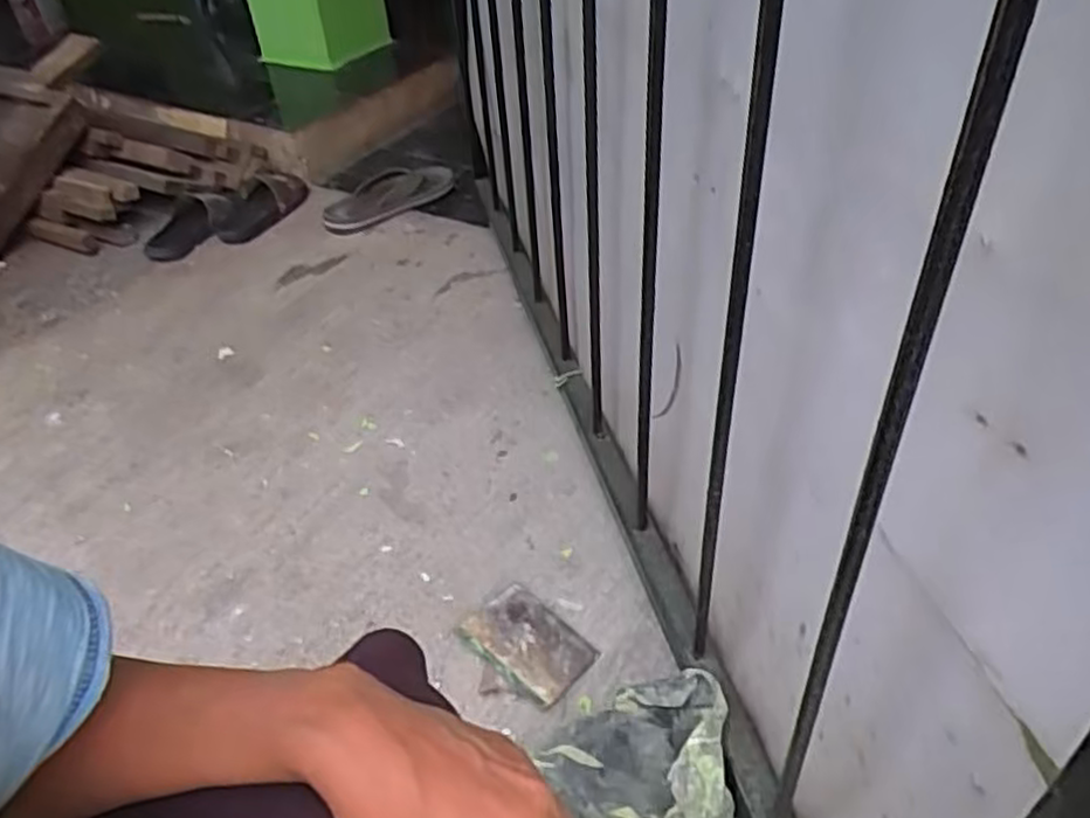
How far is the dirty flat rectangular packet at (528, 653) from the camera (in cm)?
80.5
